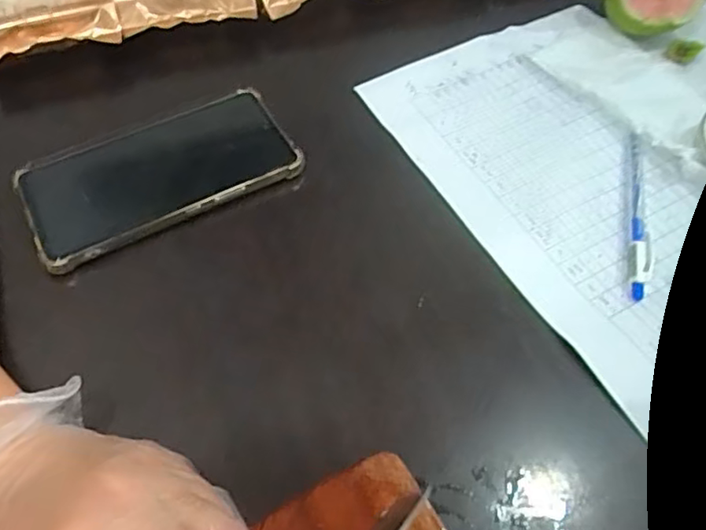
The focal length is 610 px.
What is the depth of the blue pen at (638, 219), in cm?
37.0
